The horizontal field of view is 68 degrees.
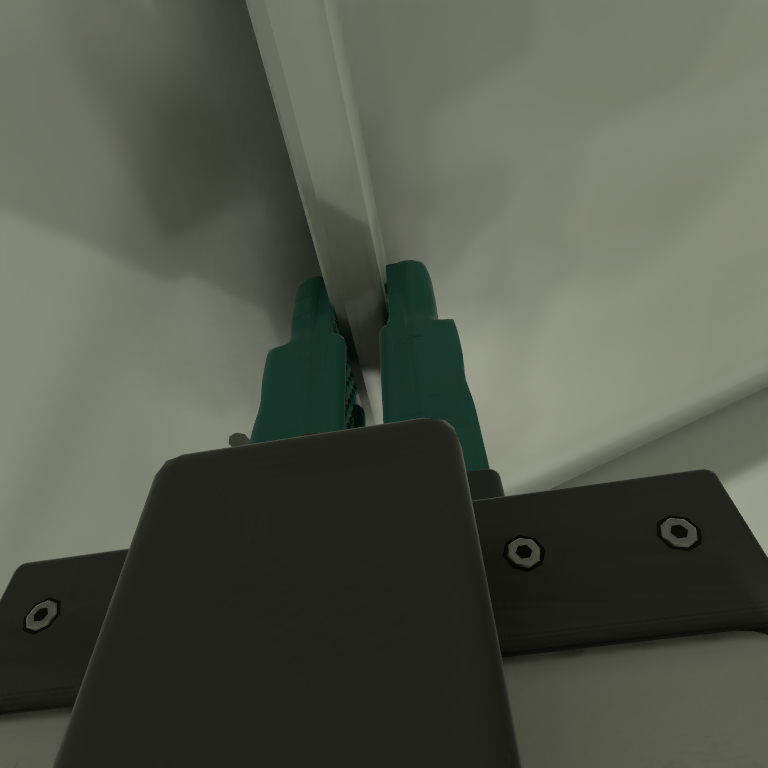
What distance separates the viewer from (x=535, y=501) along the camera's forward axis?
0.239ft

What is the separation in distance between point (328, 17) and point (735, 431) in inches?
10.38

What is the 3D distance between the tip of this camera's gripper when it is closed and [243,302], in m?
0.036

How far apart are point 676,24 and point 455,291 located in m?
0.093

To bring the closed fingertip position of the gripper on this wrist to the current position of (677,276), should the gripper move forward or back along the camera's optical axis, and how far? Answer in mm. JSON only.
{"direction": "forward", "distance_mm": 58}

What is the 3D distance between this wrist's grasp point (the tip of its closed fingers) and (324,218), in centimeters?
4.3

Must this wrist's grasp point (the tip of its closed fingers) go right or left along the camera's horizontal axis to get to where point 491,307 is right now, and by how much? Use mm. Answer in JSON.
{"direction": "right", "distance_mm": 39}

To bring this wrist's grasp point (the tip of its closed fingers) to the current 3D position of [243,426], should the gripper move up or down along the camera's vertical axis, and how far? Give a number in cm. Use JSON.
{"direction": "down", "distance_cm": 3.3}

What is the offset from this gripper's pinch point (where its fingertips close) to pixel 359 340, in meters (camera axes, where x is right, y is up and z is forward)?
(-0.002, -0.009, -0.018)

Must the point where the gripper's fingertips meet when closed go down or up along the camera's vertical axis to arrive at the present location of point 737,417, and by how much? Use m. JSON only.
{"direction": "down", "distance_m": 0.036}

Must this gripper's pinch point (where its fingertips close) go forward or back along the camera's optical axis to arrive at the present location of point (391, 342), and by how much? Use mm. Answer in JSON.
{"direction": "back", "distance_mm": 35}

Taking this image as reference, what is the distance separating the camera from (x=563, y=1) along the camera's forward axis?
0.463 feet

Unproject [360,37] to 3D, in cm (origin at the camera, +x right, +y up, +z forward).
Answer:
(-0.5, 7.8, 12.9)

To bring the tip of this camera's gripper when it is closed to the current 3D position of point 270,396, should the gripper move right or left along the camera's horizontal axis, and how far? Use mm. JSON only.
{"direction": "left", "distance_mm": 19}

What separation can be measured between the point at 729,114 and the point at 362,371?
146 mm

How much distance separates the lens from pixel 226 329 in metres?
0.163

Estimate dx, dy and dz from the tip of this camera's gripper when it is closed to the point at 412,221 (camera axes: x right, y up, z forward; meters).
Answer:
(0.012, 0.026, 0.003)

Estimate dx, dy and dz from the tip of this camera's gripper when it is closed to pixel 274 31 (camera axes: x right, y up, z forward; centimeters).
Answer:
(-1.5, 4.0, -6.1)

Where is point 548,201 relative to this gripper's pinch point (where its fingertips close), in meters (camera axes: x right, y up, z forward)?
(0.054, 0.036, 0.017)

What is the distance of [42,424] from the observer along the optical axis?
158 millimetres
